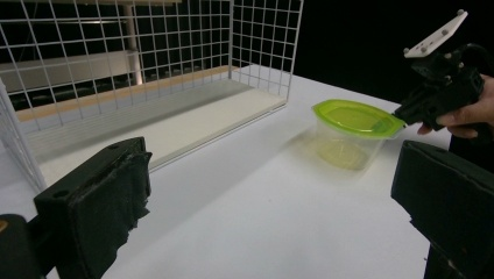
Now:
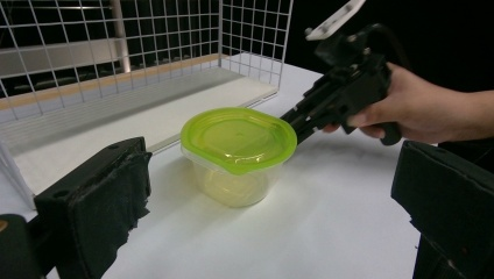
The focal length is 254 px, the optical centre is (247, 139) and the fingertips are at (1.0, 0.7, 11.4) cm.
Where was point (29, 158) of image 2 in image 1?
[51, 167]
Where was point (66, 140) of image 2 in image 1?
[85, 149]
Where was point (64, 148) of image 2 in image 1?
[83, 157]
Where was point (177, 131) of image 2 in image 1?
[190, 142]
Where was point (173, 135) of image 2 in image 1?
[185, 145]
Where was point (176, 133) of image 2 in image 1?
[189, 143]
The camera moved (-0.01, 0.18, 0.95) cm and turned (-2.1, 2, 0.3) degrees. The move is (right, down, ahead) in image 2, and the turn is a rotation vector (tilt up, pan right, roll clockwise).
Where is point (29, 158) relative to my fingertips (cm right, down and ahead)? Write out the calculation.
In image 1: (51, 167)
Lens distortion: small
Corrected for the turn = (51, 167) rotated by (2.1, -2, -0.3) degrees = (37, 159)
Parallax in x = 37 - 29 = 8 px, too small to triangulate
Estimated depth ≈ 25.0 cm
Right of the camera ≈ -21.7 cm
Down from the camera ≈ 1.9 cm
Offset = (right, down, depth) - fingertips = (-21.7, 1.9, 25.0) - (1.0, 0.7, 11.4) = (-22.7, 1.2, 13.6) cm
Between the fingers? no
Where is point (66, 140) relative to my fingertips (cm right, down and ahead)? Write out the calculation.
In image 1: (85, 149)
Lens distortion: small
Corrected for the turn = (85, 149) rotated by (2.1, -2, -0.3) degrees = (72, 141)
Parallax in x = 72 - 66 = 6 px, too small to triangulate
Estimated depth ≈ 28.1 cm
Right of the camera ≈ -20.2 cm
Down from the camera ≈ 0.0 cm
Offset = (right, down, depth) - fingertips = (-20.2, 0.0, 28.1) - (1.0, 0.7, 11.4) = (-21.2, -0.7, 16.7) cm
Between the fingers? no
